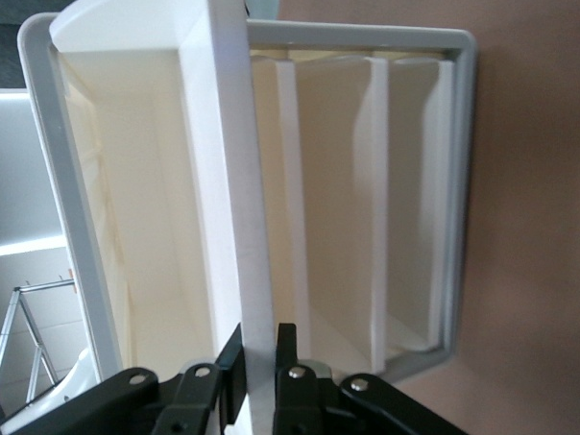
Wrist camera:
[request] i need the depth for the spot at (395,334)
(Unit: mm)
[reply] Approximately 357 millimeters.
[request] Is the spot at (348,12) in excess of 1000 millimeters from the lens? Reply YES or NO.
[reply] NO.
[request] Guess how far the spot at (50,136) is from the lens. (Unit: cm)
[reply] Approximately 18.6 centimeters.
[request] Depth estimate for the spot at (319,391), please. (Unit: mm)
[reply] Approximately 111 millimeters.
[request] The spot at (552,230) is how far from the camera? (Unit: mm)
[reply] Approximately 248 millimeters.
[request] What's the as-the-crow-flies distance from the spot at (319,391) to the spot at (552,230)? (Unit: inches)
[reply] Approximately 8.7 inches.
